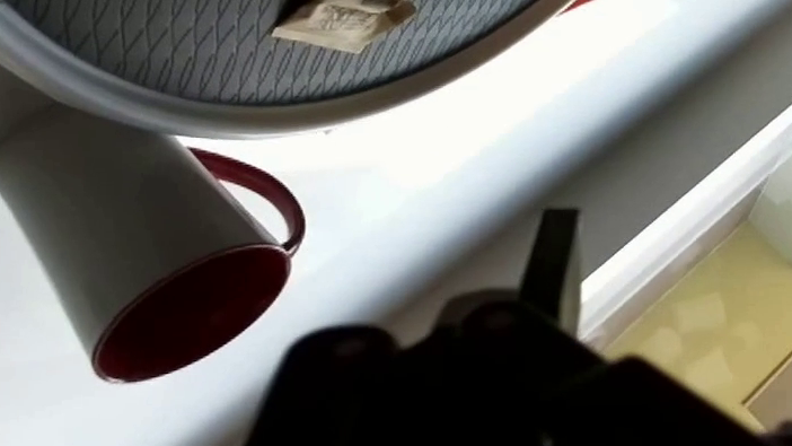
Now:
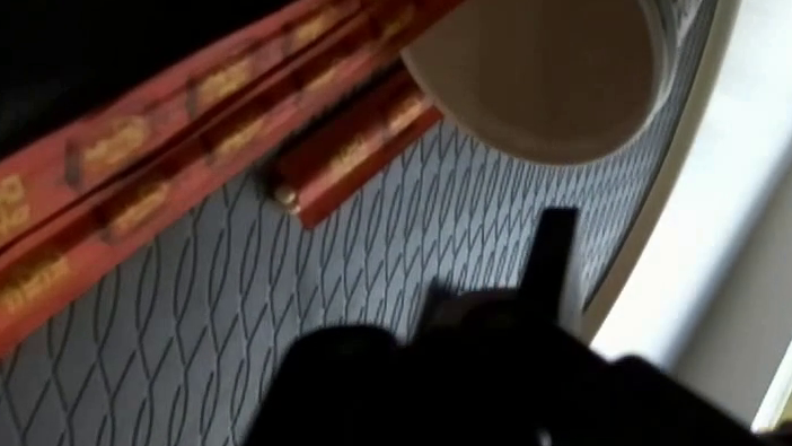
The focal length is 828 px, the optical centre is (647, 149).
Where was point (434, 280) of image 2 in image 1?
out of view
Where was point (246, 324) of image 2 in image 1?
out of view
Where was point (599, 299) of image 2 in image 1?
[534, 10]
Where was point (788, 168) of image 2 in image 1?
out of view
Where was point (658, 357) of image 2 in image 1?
[606, 115]
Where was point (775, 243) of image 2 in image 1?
[760, 63]
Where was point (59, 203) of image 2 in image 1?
out of view
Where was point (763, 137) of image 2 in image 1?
out of view
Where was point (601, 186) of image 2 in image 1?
out of view
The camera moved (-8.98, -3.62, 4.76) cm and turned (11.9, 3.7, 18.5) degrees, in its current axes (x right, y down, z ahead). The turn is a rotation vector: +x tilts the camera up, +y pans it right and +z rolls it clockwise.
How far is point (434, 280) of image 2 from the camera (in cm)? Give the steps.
Same point in image 1: out of view, so can't triangulate
Depth ≈ 33.1 cm
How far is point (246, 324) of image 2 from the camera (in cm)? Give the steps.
Same point in image 1: out of view, so can't triangulate
Depth ≈ 24.3 cm
